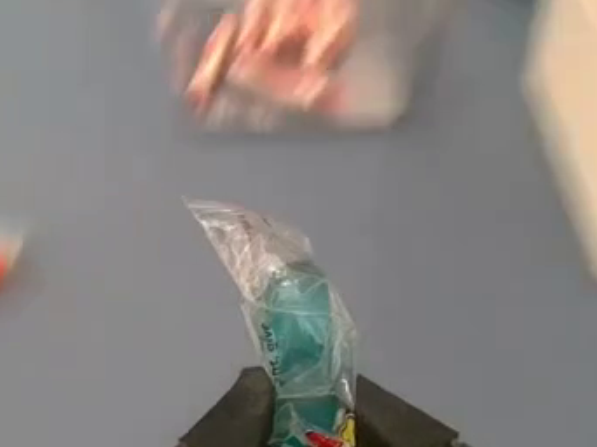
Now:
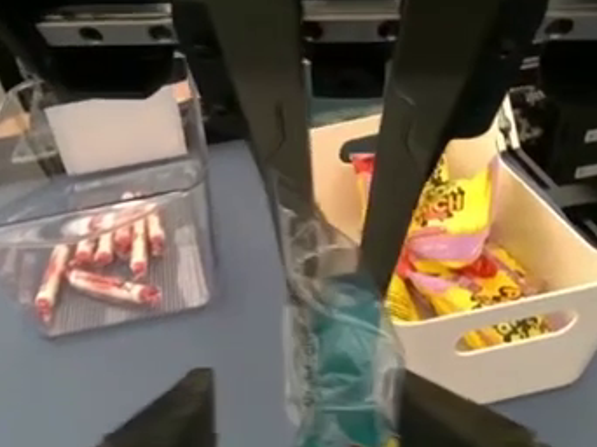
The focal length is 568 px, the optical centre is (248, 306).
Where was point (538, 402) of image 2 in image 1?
out of view
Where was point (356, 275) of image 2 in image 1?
moved
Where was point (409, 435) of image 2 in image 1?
on the gripper
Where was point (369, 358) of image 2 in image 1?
moved
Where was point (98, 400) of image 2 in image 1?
[260, 208]
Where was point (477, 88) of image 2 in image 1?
moved
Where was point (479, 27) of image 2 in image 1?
moved
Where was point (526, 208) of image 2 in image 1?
out of view
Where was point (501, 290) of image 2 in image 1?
out of view
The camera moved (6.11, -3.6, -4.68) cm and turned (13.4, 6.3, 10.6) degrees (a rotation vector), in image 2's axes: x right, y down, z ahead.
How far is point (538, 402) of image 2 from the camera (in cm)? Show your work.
Match in image 1: out of view, so can't triangulate
Depth ≈ 29.6 cm
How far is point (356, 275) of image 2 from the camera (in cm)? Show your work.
Match in image 1: it moved, so can't triangulate
Depth ≈ 10.9 cm
